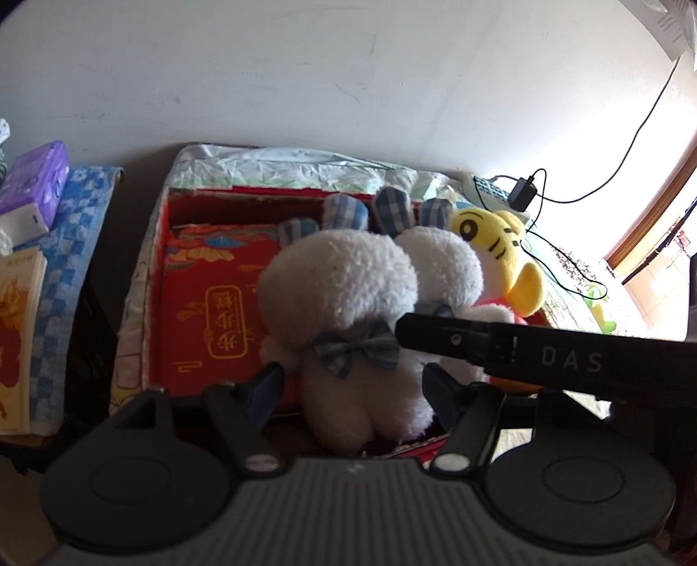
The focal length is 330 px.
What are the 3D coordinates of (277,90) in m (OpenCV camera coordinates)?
(-0.135, -0.328, 0.452)

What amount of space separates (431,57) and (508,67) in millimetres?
174

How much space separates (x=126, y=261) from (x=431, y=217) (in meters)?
0.70

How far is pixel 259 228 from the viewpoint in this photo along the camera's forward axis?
0.22 meters

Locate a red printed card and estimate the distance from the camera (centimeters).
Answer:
[213, 314], 17.4 centimeters

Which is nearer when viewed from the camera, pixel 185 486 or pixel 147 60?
pixel 185 486

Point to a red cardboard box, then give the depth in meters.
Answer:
(157, 279), 0.157 meters

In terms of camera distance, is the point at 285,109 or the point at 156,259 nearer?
the point at 156,259

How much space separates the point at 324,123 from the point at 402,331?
0.50 metres

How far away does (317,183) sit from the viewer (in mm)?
490

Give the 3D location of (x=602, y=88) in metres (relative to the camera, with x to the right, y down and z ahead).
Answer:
(0.620, -0.510, 0.524)

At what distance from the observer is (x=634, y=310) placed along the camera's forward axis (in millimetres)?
1041

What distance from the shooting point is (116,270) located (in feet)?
2.01

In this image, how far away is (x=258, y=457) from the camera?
6.1 cm

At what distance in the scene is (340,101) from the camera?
49.8cm

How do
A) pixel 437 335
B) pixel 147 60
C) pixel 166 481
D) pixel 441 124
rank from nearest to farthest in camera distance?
pixel 166 481
pixel 437 335
pixel 147 60
pixel 441 124

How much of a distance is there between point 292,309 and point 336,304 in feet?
0.07

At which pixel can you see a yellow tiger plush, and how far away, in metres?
(505,257), 0.240 metres

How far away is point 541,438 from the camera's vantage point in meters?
0.06

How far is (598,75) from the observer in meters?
0.49
